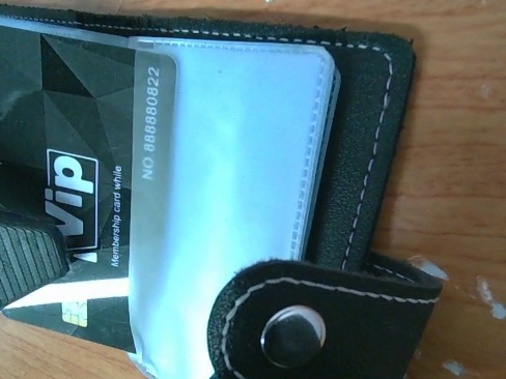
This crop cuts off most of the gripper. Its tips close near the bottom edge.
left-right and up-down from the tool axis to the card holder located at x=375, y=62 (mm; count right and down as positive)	[14, -67]
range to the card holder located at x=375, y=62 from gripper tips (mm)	69
